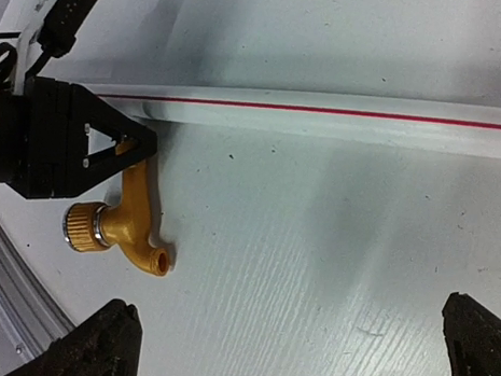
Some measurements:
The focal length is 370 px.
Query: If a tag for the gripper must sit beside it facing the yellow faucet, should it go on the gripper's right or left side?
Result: left
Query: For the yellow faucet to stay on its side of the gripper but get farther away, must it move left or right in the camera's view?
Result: left
